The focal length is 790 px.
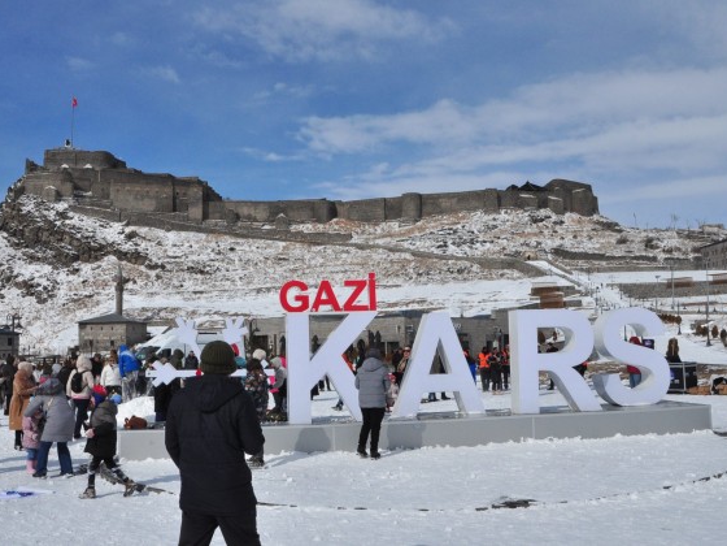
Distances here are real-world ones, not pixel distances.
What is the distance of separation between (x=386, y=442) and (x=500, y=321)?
2382 cm

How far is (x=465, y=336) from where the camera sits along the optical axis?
106 ft

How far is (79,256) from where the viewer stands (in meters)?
73.1

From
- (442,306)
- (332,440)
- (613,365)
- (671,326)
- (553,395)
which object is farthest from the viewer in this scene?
(442,306)

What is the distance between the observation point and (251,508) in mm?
3957

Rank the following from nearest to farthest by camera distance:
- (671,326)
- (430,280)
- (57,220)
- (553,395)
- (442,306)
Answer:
(553,395), (671,326), (442,306), (430,280), (57,220)

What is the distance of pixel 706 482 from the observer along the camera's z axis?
7971 mm

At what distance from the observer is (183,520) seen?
4.07 meters

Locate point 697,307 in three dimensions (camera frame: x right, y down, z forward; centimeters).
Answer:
(1895, 195, 4561)

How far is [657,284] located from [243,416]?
54143 mm

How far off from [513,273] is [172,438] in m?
58.1

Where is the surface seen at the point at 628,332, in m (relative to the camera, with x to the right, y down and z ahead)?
(10.84, 2.41, 32.76)

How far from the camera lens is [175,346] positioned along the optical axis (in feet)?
81.5

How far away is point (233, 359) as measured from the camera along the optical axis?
425cm

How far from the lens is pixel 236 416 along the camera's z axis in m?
4.07

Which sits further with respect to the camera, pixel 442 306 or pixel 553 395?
pixel 442 306

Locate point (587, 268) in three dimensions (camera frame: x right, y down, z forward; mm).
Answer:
(18330, -371, 65630)

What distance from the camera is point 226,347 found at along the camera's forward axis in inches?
168

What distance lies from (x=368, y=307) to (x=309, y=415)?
1.72 meters

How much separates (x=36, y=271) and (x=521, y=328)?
67243 millimetres

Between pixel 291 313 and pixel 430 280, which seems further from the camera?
pixel 430 280

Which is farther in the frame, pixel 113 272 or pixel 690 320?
pixel 113 272

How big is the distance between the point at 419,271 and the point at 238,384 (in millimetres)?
61907
